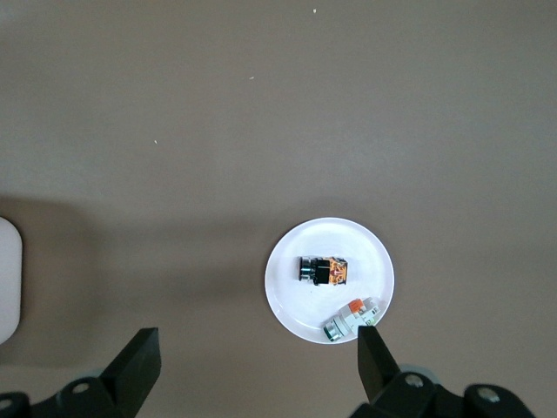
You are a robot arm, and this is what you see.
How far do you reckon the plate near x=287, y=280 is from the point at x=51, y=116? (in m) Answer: about 0.426 m
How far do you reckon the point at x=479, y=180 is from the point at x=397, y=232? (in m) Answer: about 0.139 m
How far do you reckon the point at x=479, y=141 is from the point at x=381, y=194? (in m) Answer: about 0.159 m
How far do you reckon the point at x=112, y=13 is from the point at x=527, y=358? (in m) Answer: about 0.795 m
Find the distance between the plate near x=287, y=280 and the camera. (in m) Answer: about 0.496 m
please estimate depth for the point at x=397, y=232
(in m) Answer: about 0.492 m
